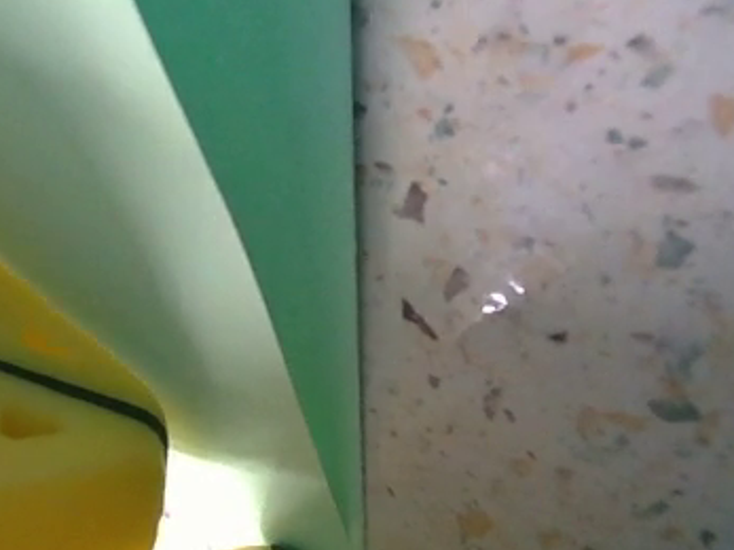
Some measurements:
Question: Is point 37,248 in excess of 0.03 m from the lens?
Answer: Yes.

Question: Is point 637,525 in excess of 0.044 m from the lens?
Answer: Yes.

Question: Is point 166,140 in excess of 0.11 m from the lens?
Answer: No.

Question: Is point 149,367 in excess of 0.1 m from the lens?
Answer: No.

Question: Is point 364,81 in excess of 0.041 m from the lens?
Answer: Yes.

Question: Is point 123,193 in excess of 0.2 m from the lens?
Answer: No.

